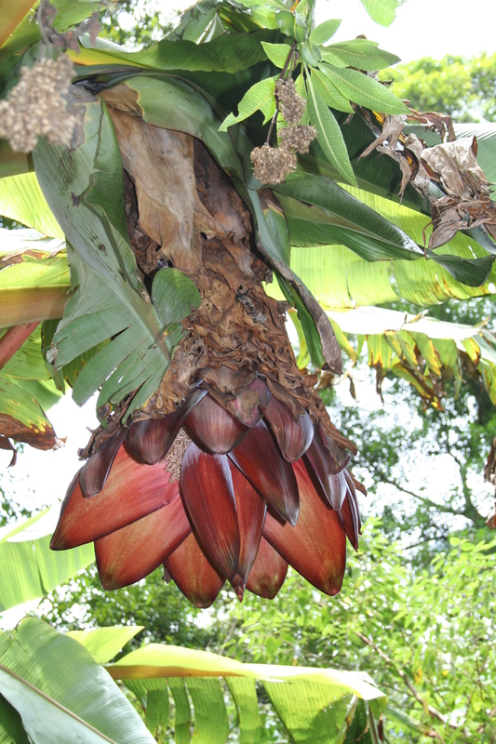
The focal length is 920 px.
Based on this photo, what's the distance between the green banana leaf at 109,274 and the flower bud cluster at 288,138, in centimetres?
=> Roughly 33.0 cm in a straight line.
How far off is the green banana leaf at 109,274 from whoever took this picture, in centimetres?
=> Around 134.7 cm.
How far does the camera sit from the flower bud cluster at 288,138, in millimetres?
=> That's 1232 mm.
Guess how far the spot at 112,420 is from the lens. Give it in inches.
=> The depth is 55.6 in.
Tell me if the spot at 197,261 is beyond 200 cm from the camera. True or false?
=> false
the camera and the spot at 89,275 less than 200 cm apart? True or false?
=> true
